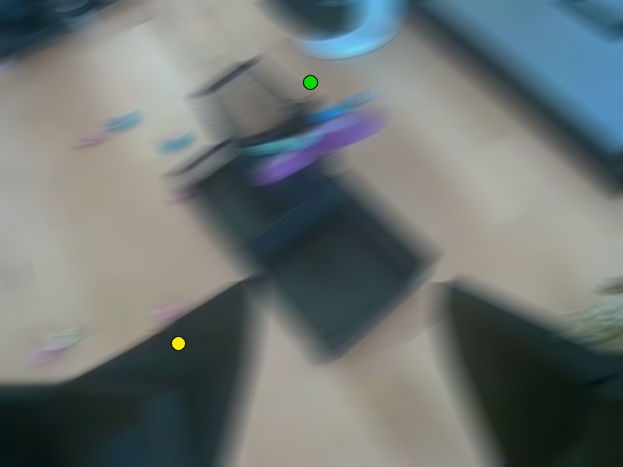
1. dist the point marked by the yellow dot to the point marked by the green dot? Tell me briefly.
Somewhere around 421 mm.
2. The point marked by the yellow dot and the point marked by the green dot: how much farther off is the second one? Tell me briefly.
Around 381 mm deeper.
